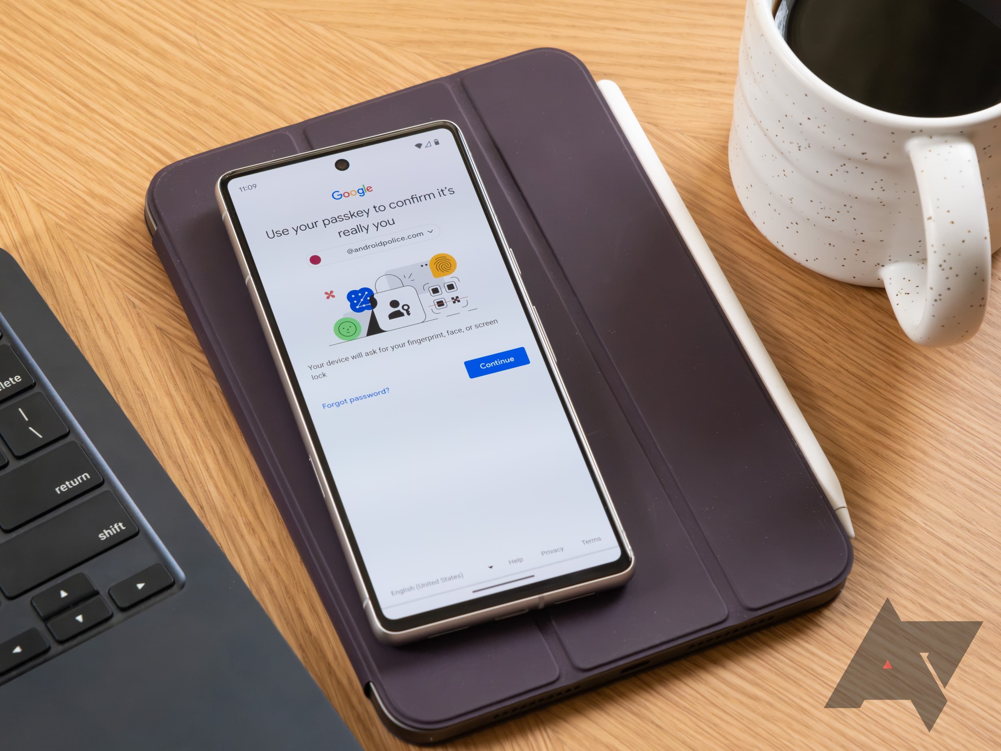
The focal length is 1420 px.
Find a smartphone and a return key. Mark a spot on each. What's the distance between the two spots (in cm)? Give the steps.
Smartphone: pixel (423, 382), depth ~ 40.6 cm
Return key: pixel (40, 485), depth ~ 37.9 cm
Gap across the image ~ 10.6 cm
Depth gap = 40.6 - 37.9 = 2.7 cm
Straight-line distance = sqrt(gap across the image**2 + depth gap**2) = sqrt(10.6**2 + 2.7**2) = 10.9 cm
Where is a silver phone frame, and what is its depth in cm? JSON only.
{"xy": [310, 445], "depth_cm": 39.6}
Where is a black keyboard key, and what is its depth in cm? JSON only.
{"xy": [60, 544], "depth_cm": 37.4}
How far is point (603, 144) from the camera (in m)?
0.45
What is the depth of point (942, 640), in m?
0.40
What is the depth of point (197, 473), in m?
0.41
